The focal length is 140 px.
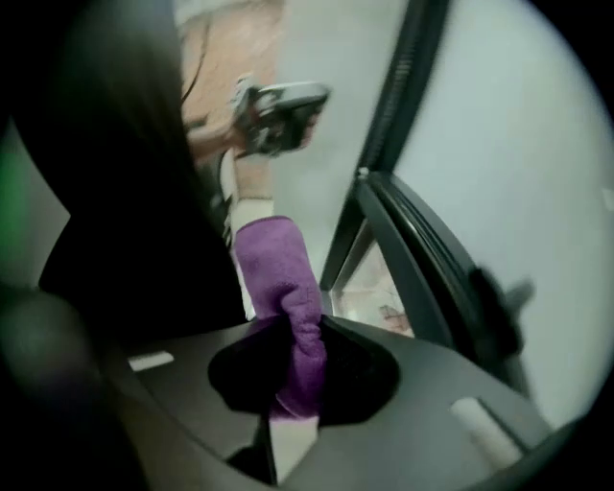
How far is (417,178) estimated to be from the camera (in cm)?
27.6

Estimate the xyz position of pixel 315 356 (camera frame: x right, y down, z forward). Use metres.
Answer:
(0.005, 0.071, 0.079)

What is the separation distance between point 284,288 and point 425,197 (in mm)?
345

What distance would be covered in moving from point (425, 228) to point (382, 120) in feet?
0.956

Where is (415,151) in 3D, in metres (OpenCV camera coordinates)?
(0.263, -0.226, 0.270)

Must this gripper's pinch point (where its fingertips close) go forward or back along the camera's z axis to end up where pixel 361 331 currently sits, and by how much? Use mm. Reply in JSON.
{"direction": "back", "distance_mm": 40}

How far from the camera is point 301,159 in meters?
0.449

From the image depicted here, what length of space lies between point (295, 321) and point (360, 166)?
449 mm

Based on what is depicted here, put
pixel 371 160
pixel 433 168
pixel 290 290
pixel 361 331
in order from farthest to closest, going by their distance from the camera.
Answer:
pixel 371 160 → pixel 433 168 → pixel 290 290 → pixel 361 331

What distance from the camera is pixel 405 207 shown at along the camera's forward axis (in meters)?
0.248

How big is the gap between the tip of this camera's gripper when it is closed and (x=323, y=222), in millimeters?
536

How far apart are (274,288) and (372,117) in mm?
455

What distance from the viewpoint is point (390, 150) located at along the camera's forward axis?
32.0cm

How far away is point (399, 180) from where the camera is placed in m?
0.326

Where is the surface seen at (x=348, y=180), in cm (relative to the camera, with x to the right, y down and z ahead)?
(13.8, -21.6, 45.9)

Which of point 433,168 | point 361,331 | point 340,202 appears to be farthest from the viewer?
point 340,202

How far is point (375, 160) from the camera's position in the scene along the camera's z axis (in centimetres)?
34.7

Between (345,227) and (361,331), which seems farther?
(345,227)

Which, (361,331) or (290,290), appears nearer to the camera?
(361,331)

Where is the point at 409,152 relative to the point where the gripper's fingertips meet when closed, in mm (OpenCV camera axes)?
(268, -289, 186)

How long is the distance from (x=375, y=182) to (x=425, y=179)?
0.118 metres

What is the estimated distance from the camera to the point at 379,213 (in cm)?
30.6

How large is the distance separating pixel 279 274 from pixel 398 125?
442mm

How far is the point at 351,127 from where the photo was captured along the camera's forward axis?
1.138 feet

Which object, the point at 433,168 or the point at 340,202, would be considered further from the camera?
the point at 340,202

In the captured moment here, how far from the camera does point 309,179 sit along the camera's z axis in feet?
1.623
